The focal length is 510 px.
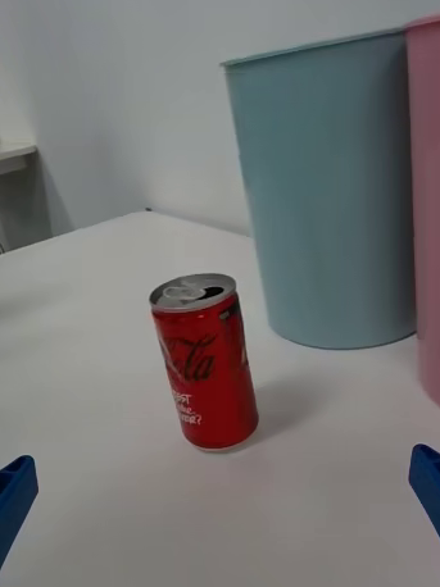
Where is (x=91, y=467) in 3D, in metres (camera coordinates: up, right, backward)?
(-0.113, -0.084, -0.322)

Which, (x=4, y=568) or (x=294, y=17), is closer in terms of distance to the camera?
(x=4, y=568)

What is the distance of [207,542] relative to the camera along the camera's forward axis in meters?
0.252

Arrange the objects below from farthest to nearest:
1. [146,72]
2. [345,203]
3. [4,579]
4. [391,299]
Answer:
[146,72] > [391,299] > [345,203] > [4,579]

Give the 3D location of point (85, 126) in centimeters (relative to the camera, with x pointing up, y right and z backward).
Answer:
(37.2, -30.0, -114.2)

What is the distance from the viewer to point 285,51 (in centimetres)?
31.8

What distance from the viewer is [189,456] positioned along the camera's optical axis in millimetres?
315

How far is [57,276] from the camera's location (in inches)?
28.04

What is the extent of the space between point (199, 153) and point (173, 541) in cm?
62.1

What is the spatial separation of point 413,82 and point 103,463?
0.950 ft

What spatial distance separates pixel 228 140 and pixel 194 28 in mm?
147

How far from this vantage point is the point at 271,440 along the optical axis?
0.317 meters

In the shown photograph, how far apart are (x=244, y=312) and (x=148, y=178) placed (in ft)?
1.778

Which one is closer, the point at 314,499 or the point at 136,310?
the point at 314,499

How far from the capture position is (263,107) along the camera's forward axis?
34.7 cm

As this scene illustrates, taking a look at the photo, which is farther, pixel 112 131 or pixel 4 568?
pixel 112 131

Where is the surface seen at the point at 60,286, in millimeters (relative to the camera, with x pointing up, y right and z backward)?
(9, -210, -668)

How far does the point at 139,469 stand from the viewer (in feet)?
1.023

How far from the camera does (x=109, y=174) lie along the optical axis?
3.692 ft

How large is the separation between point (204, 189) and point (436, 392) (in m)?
0.553

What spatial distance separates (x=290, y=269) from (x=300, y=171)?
78 mm

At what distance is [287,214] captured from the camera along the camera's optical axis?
1.229ft

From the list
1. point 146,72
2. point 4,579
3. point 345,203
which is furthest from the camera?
point 146,72
